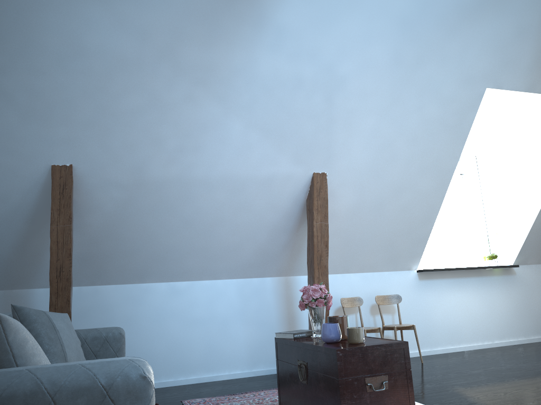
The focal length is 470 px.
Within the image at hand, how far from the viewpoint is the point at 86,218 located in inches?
155

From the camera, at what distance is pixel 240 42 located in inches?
142

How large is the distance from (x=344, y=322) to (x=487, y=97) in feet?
10.3

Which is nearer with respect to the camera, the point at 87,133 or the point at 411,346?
the point at 87,133

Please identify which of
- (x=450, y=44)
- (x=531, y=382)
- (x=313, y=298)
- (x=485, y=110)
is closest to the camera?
(x=313, y=298)

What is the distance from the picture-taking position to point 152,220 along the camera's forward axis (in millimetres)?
4126

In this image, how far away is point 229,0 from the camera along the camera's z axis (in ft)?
11.2

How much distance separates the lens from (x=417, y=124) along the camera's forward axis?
4444 mm

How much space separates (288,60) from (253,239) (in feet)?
5.63

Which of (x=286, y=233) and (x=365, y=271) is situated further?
(x=365, y=271)

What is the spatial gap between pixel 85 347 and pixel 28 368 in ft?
6.81

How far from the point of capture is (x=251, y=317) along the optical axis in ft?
15.4

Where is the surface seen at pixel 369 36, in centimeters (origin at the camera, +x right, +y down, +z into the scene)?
(82, -137, 387)

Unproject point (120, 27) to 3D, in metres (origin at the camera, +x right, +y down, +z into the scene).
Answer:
(-1.06, -1.24, 3.30)

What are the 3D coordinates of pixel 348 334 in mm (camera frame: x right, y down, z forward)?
(425, 722, 2554)

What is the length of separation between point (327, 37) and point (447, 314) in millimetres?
3518

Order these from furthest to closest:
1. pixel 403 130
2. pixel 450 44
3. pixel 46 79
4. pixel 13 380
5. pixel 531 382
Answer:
pixel 403 130 > pixel 450 44 > pixel 531 382 > pixel 46 79 > pixel 13 380

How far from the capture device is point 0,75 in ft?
10.6

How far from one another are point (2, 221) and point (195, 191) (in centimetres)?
154

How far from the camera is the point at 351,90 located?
4.06 meters

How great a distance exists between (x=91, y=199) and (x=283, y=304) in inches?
85.7

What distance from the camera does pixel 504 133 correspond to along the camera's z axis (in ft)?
19.3

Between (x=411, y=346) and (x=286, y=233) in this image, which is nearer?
(x=286, y=233)
